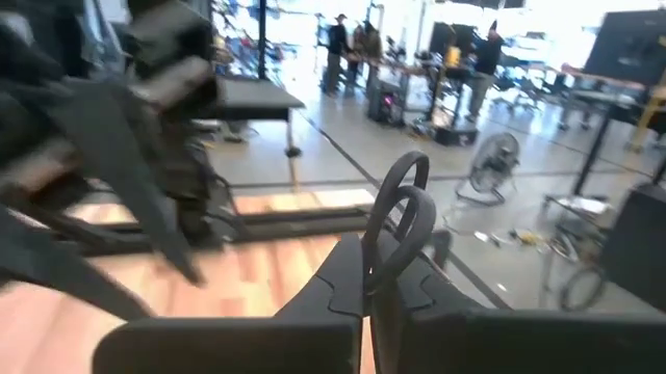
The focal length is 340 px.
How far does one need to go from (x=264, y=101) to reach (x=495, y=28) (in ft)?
15.14

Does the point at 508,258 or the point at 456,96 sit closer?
the point at 508,258

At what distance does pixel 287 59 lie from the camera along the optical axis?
5395 mm

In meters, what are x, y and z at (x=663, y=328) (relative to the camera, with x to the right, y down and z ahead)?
(0.034, 0.014, 0.035)

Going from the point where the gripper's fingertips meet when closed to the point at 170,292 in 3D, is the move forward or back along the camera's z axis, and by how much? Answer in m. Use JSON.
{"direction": "forward", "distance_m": 0.365}

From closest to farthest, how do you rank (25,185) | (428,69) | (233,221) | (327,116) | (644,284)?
(25,185) → (233,221) → (644,284) → (428,69) → (327,116)

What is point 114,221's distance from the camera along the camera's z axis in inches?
23.91

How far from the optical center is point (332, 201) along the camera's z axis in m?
0.76

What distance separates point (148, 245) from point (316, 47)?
534.1cm

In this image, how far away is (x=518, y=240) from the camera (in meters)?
2.40

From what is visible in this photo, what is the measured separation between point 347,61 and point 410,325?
584.9 cm

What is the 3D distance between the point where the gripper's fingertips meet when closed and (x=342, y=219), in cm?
57.2

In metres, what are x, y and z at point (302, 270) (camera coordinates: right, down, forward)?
(-0.046, 0.130, 0.545)

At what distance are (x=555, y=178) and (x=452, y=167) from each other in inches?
44.09

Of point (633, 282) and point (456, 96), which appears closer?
point (633, 282)

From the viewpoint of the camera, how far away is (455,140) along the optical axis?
4.37 m

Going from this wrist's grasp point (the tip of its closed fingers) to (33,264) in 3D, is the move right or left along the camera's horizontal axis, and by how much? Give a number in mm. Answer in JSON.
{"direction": "left", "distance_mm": 103}

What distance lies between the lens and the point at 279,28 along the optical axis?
5.20 metres

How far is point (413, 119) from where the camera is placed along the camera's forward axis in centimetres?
485.6

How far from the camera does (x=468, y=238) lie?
2368mm

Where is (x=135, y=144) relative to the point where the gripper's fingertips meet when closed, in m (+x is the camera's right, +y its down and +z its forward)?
(-0.083, -0.035, 0.016)

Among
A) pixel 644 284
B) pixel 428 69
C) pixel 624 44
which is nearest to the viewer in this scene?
pixel 644 284

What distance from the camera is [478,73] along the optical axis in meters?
4.31

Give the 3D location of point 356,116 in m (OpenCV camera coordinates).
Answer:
(0.409, -1.162, 5.357)

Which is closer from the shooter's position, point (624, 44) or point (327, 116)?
point (624, 44)

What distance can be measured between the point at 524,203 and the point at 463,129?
164.4 cm

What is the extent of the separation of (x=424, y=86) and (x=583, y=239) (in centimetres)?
316.7
